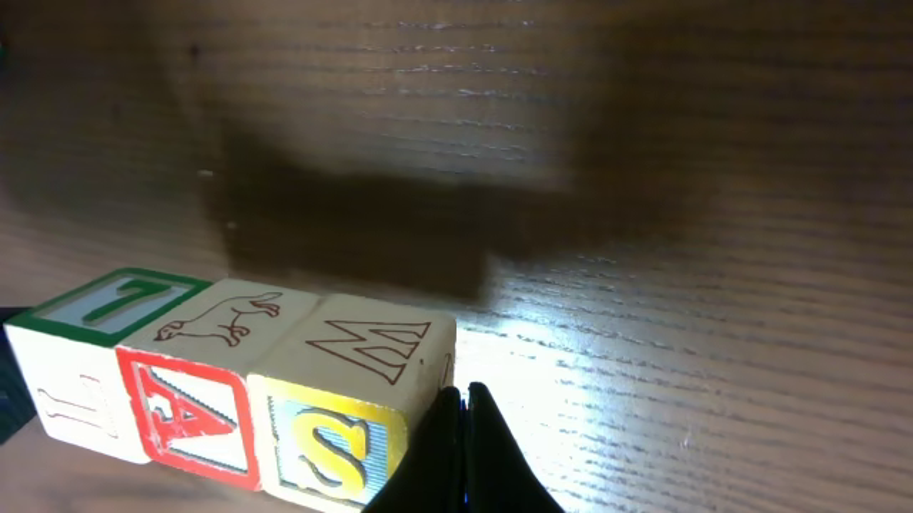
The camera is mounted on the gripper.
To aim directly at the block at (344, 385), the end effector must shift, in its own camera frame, up.
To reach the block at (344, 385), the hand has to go left.
